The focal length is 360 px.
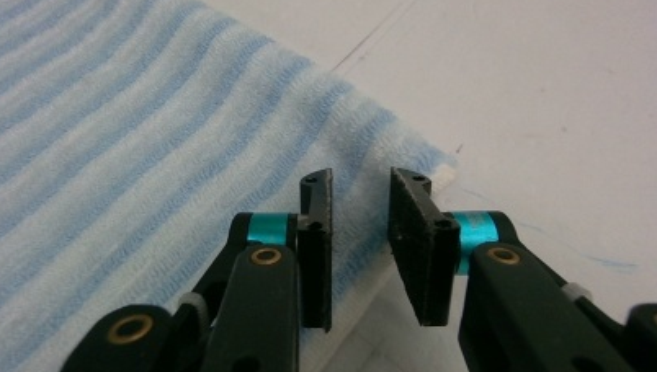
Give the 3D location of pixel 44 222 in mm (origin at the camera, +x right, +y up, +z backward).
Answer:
(-95, -12, -117)

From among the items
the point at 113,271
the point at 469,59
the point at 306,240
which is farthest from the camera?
the point at 469,59

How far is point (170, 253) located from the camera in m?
0.095

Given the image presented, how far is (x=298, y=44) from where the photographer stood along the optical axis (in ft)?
0.502

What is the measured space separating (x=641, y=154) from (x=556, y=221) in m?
0.043

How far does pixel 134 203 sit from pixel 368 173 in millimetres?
78

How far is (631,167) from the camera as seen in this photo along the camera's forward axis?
0.121m

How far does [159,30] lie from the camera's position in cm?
14.8

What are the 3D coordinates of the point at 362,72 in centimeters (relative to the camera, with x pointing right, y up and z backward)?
(1.4, 4.6, -14.5)

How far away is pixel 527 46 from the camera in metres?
0.149

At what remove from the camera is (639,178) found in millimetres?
119

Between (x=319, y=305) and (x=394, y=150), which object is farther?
(x=394, y=150)

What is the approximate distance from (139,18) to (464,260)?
162mm

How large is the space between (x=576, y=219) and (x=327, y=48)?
113 millimetres

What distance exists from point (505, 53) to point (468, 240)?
109 mm

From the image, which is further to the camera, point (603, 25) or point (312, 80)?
point (603, 25)

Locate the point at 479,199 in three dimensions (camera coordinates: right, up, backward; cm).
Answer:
(5.0, -0.5, -11.7)

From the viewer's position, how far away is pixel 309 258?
0.071 m

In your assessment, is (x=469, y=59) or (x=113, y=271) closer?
(x=113, y=271)

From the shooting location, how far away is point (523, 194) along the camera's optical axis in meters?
0.118

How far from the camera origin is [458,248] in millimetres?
71

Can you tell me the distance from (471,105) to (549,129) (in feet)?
0.094

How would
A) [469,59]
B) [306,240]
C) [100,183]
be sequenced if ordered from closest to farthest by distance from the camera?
[306,240], [100,183], [469,59]
